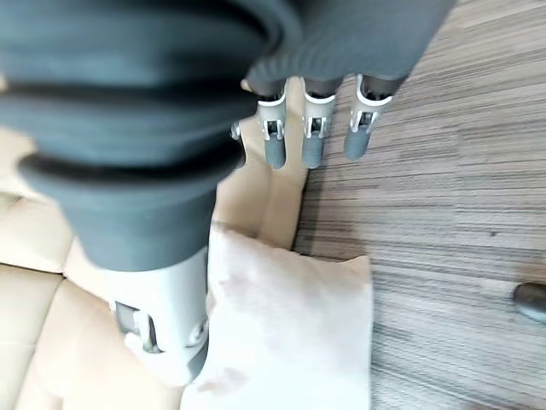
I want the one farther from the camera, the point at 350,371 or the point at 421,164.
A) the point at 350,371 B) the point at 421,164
B

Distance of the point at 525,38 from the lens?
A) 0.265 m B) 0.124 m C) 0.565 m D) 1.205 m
C

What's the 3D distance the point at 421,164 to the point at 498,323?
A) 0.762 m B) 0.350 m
B

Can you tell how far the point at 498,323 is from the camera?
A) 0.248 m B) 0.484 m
B

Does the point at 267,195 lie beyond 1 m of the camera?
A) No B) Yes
A

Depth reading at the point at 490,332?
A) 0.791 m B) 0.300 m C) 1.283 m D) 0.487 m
D

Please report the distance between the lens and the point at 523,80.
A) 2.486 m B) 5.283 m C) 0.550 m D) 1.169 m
C

